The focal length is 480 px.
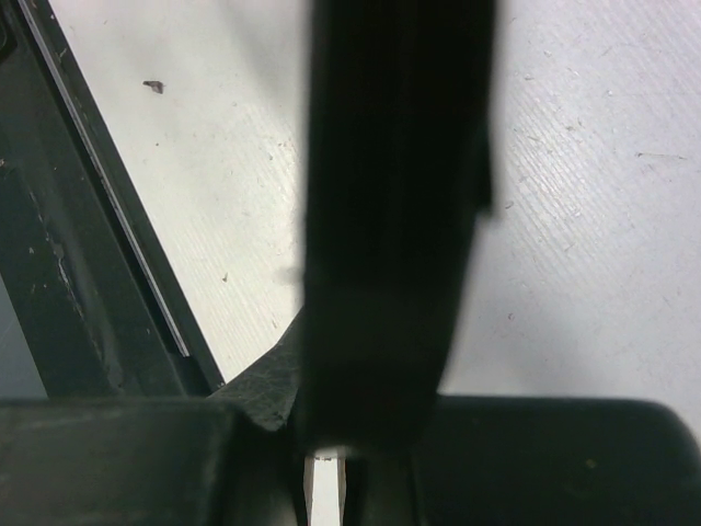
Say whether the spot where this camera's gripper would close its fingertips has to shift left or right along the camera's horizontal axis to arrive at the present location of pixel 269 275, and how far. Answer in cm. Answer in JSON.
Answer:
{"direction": "left", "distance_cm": 4.7}

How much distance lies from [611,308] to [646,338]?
21mm

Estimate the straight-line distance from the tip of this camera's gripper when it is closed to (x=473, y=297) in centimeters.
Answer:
14.8

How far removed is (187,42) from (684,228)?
1.124 ft

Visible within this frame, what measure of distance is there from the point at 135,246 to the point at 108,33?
17.7cm

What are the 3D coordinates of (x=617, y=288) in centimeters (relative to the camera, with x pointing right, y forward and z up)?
(13.8, 25.0, -1.3)

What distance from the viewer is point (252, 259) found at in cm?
32.7

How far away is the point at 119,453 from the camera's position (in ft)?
0.100

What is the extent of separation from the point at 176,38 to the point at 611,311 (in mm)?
348

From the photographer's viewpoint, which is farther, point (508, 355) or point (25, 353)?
point (25, 353)

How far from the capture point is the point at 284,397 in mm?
81

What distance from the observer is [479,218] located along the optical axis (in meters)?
0.275

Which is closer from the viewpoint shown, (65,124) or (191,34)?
(191,34)

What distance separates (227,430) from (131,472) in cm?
1.1

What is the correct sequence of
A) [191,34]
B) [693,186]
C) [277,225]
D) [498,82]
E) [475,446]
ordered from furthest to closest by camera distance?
[191,34], [277,225], [498,82], [693,186], [475,446]

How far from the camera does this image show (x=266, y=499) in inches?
2.23

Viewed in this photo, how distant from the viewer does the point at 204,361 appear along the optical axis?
34.6 centimetres

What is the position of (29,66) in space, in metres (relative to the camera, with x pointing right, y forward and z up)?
(-0.287, 0.409, 0.176)

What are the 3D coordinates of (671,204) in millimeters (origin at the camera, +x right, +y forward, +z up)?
(162, 242, 30)

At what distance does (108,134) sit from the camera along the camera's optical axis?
378 mm

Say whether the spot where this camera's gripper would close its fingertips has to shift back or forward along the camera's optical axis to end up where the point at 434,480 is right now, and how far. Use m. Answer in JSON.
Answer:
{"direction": "back", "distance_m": 0.118}

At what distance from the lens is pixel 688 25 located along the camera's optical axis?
0.241 metres

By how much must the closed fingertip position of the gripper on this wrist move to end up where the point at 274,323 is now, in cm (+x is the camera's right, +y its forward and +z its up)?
(-4.4, 17.1, -2.3)

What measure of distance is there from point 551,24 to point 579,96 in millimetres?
44

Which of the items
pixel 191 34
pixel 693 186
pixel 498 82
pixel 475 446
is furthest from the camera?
pixel 191 34

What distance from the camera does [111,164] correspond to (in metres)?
0.376
